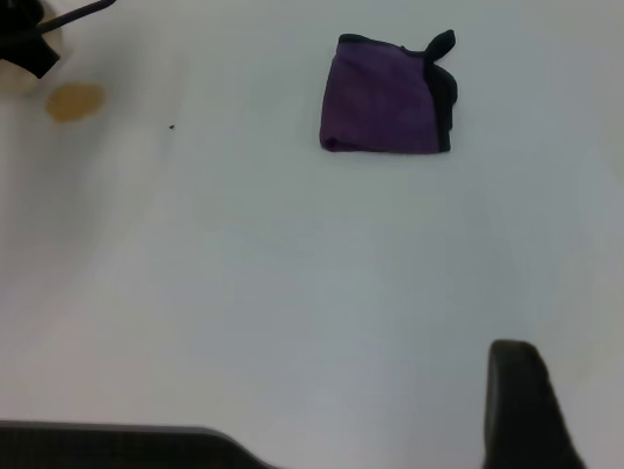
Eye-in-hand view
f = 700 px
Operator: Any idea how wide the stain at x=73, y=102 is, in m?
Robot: 0.05
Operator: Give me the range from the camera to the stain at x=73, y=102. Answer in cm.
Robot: 62
